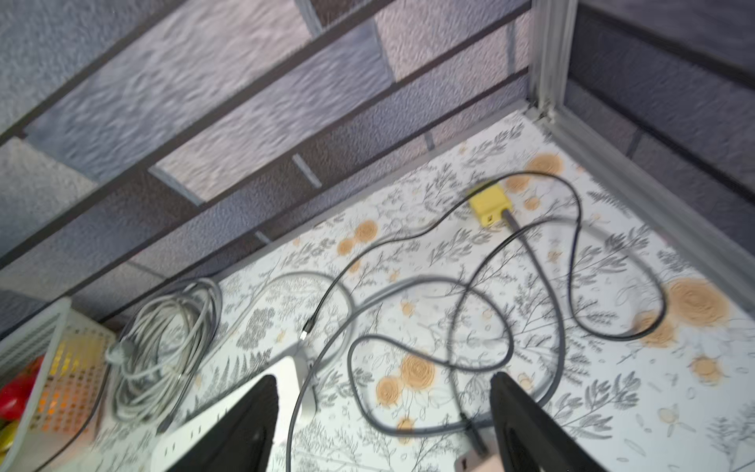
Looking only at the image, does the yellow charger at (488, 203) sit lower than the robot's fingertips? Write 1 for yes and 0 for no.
0
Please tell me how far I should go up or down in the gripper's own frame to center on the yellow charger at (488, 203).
down 2.5 cm
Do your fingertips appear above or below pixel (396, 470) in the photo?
above
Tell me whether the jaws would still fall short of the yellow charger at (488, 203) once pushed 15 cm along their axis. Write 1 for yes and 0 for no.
1
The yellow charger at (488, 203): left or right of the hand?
right
